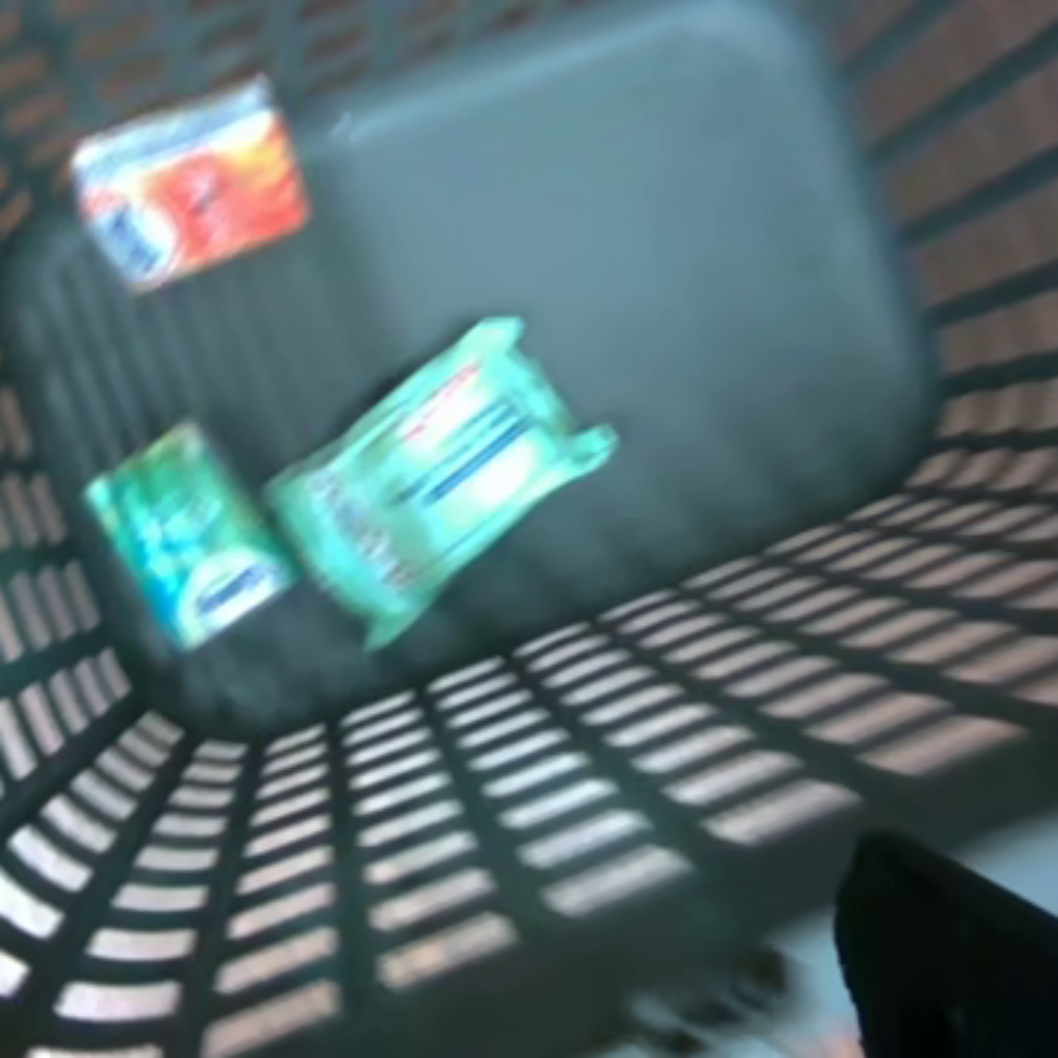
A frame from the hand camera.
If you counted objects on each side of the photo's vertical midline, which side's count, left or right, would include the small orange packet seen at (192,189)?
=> Left.
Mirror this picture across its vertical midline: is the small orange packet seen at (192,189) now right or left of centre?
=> Right.
